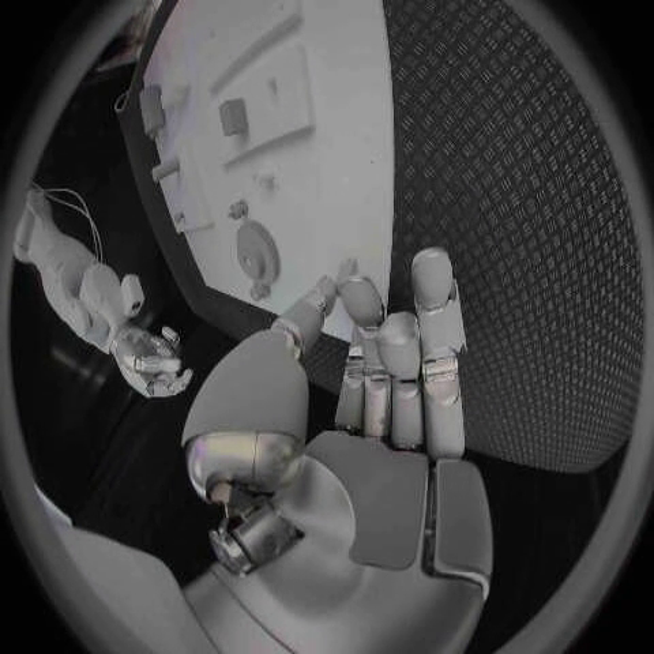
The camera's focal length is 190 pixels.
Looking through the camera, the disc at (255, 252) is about 7.0 inches away.
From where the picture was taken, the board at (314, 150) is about 4.2 inches away.
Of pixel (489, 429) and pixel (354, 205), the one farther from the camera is pixel (489, 429).
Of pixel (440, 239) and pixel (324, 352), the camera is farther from pixel (324, 352).
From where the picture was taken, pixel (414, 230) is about 4.4 inches away.
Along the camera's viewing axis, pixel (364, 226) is 4.9 inches out.
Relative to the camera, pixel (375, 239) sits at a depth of 4.9 inches.
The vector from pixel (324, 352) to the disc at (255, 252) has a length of 5.3 inches.
